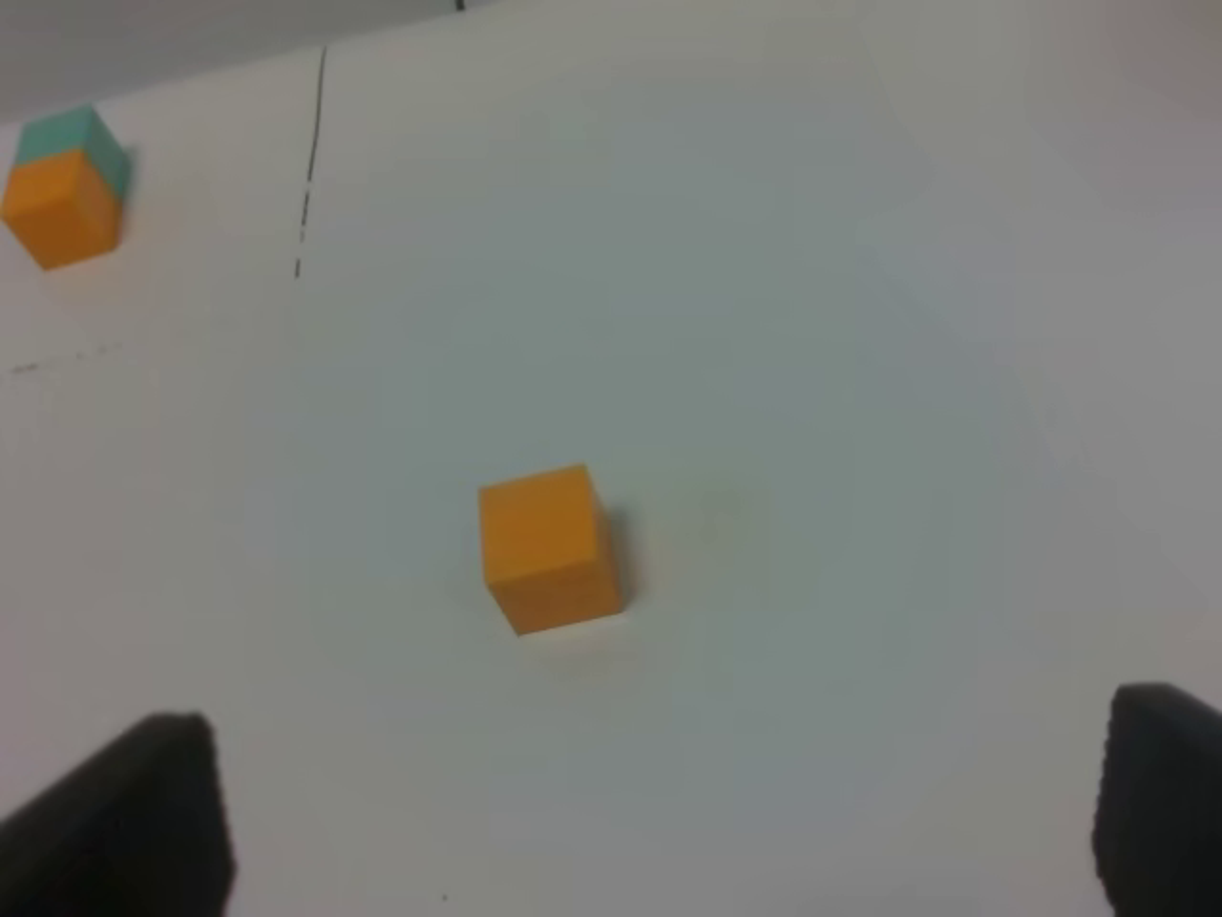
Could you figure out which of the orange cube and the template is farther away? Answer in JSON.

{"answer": "template"}

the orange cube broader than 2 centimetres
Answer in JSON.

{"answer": true}

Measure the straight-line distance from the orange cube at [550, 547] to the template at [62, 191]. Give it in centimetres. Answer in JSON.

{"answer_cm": 37.1}

